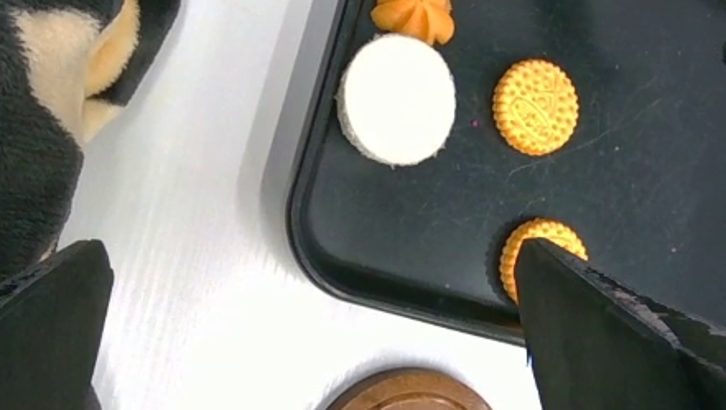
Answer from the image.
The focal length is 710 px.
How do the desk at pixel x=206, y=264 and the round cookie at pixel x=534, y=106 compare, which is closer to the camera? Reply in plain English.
From the camera's viewpoint, the closer of the desk at pixel x=206, y=264 and the round cookie at pixel x=534, y=106 is the desk.
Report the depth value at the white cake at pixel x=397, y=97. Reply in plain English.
The white cake at pixel x=397, y=97 lies at roughly 12.3 inches from the camera.
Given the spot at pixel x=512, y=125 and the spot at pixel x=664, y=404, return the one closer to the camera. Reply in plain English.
Depth-wise, of the spot at pixel x=512, y=125 and the spot at pixel x=664, y=404, the nearer is the spot at pixel x=664, y=404.
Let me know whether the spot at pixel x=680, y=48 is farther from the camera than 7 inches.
Yep.
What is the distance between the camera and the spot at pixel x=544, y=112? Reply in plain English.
The spot at pixel x=544, y=112 appears at a camera distance of 14.4 inches.
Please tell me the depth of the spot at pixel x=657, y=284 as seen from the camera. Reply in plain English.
From the viewpoint of this photo, the spot at pixel x=657, y=284 is 16.1 inches away.
